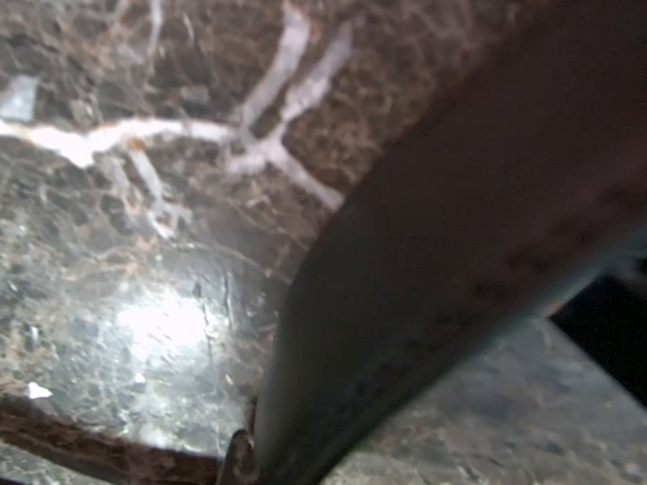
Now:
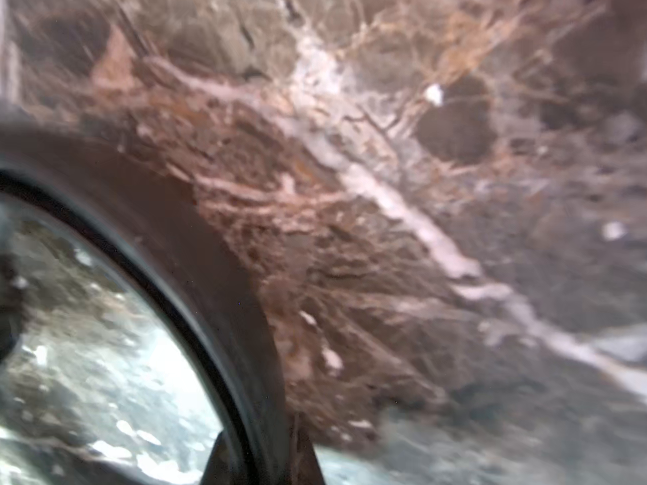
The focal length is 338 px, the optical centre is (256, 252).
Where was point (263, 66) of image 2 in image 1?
out of view
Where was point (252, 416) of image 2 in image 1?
moved
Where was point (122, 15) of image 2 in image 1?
out of view
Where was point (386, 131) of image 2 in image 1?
out of view
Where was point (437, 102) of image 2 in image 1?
out of view
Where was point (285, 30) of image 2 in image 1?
out of view
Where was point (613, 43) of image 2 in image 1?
out of view
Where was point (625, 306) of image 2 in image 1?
out of view
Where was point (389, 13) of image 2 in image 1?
out of view
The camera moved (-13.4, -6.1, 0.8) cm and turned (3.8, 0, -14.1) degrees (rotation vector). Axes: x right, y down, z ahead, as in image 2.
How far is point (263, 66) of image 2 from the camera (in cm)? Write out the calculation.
Same point in image 1: out of view, so can't triangulate
Estimated depth ≈ 8.3 cm
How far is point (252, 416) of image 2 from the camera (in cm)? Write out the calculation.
Same point in image 1: it moved, so can't triangulate
Estimated depth ≈ 7.0 cm
